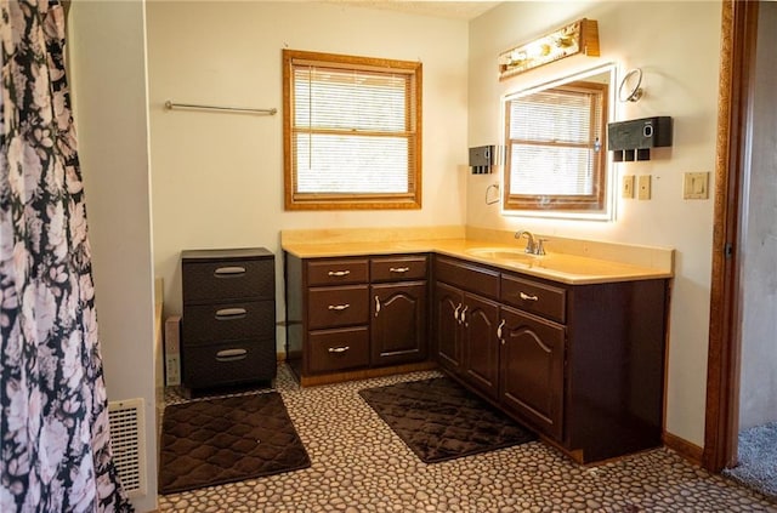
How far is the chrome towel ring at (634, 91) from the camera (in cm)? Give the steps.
Edge pixels: (634, 69), (634, 102)
True size ≈ 15.6 cm
Size in pixels = 102 - 69 = 33 px
Focal length ≈ 580 px
Depth = focal length · true size / size in pixels = 580 · 15.6 / 33 = 274.2 cm
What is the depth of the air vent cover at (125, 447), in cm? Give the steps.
Edge pixels: (126, 399), (129, 497)
True size ≈ 33.8 cm
Size in pixels = √((129 - 126)² + (497 - 399)²) = 98 px
Depth = focal length · true size / size in pixels = 580 · 33.8 / 98 = 200.0 cm
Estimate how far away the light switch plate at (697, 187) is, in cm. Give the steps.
Edge pixels: (696, 171), (696, 199)
True size ≈ 11.7 cm
Size in pixels = 199 - 171 = 28 px
Depth = focal length · true size / size in pixels = 580 · 11.7 / 28 = 242.4 cm
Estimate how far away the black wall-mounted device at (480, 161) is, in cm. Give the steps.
Edge pixels: (482, 145), (482, 174)
True size ≈ 19.3 cm
Size in pixels = 174 - 145 = 29 px
Depth = focal length · true size / size in pixels = 580 · 19.3 / 29 = 386.0 cm
